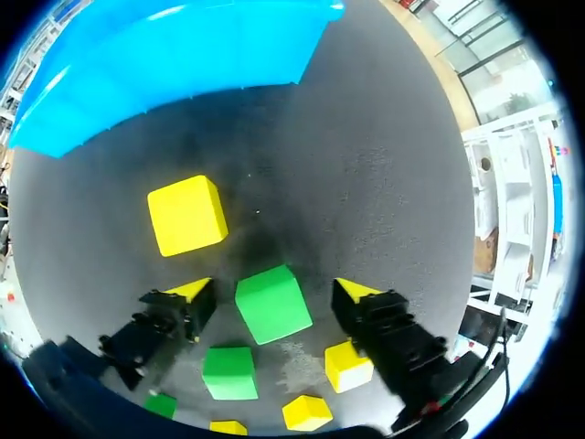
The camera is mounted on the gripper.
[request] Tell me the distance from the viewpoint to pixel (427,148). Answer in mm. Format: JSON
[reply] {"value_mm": 126}
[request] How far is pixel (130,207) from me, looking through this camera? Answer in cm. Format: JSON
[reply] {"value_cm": 9.5}
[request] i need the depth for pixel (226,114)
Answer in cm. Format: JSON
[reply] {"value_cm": 10.4}
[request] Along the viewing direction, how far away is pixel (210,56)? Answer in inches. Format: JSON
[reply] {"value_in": 2.7}
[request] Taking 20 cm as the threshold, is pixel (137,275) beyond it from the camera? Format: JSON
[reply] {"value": false}
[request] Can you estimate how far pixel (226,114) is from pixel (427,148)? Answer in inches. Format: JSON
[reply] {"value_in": 6.4}
